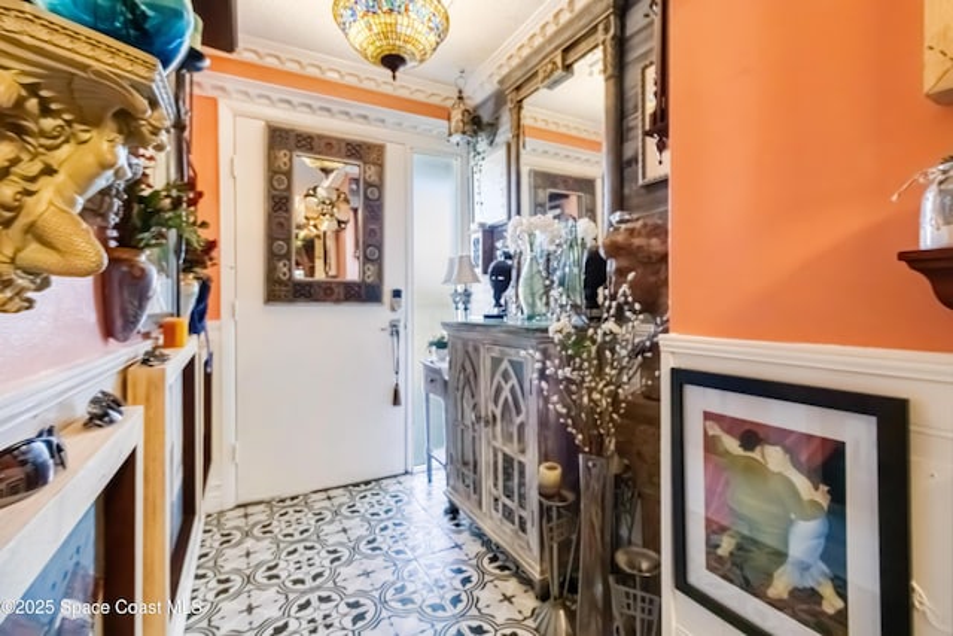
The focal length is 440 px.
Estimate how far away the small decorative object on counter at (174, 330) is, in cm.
127.0
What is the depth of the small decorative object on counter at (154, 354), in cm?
100.7
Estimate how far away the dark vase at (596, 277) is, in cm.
180.8
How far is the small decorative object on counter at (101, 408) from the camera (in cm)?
65.2
